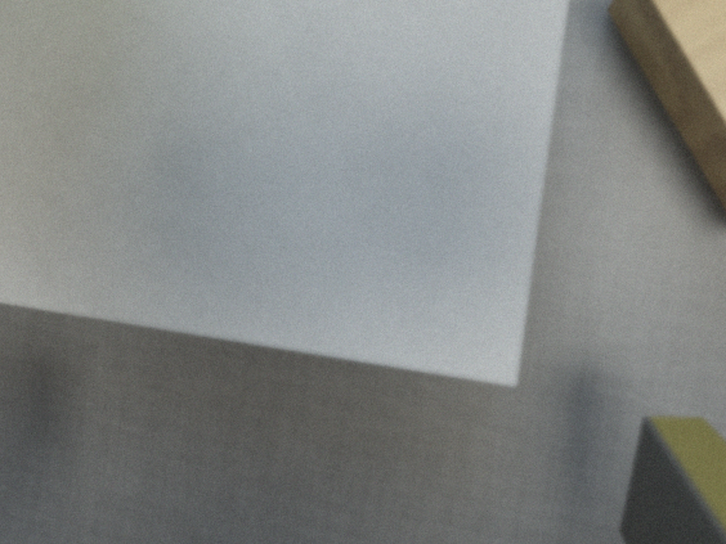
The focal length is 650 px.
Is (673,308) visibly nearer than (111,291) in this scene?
No

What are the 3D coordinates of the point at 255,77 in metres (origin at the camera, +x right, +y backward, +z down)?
(-0.015, -0.087, -0.026)

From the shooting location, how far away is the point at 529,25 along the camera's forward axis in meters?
0.079

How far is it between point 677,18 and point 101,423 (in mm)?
133

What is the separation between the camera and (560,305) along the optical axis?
0.394 ft

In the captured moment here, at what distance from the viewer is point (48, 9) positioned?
92mm

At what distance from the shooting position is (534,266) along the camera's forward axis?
0.395 ft

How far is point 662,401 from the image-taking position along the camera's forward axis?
11.8 cm

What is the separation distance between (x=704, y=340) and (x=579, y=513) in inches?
1.54

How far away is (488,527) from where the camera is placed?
5.00 inches

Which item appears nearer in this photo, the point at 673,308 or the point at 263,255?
the point at 263,255

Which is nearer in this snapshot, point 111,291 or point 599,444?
point 111,291

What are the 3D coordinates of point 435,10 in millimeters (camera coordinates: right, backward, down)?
(9, -81, -33)

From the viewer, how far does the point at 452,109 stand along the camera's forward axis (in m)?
0.082

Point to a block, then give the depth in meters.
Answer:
[250,160], 0.088 meters

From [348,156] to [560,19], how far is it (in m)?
0.031

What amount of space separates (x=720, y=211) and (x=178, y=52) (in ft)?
0.303

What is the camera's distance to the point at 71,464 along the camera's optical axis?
146 mm
